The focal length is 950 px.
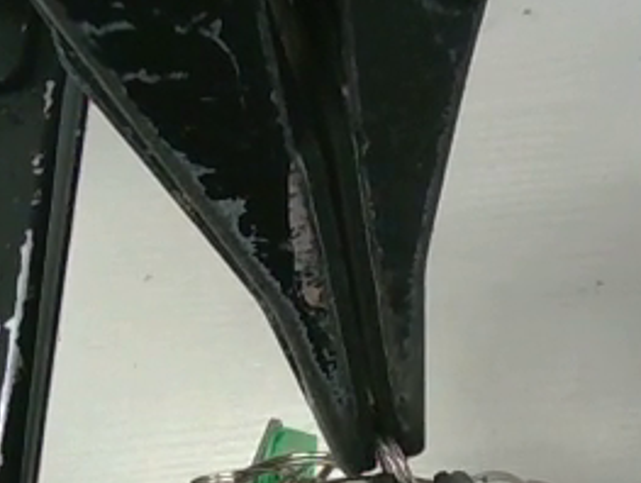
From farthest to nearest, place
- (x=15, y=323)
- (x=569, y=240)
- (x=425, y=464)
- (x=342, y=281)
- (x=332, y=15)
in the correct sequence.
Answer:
(x=15, y=323) > (x=569, y=240) > (x=425, y=464) > (x=342, y=281) > (x=332, y=15)

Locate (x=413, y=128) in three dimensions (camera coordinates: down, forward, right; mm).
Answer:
(-12, 102, 10)

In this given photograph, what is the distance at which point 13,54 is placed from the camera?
0.410 metres

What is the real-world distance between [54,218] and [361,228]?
285 mm

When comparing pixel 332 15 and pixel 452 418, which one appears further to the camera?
pixel 452 418

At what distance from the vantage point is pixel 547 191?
1.057ft

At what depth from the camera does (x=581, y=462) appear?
0.274m

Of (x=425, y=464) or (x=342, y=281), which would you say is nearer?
(x=342, y=281)

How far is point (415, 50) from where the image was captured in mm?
95

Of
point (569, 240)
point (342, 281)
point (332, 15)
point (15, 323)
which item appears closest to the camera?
point (332, 15)

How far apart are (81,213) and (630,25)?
0.699 ft

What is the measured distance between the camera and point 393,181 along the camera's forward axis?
106 mm

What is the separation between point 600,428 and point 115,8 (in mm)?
233

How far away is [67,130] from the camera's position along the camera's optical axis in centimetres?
39.4

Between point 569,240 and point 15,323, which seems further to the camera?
point 15,323

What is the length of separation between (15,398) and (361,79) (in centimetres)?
27.7

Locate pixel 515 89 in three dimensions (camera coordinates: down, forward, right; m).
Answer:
(-0.054, 0.346, 0.070)

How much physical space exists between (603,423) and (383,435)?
0.165 metres

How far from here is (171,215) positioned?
14.20 inches

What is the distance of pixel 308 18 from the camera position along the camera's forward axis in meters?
0.093

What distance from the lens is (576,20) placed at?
0.354 m

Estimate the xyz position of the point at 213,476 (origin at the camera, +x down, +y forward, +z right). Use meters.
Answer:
(0.075, 0.302, -0.034)
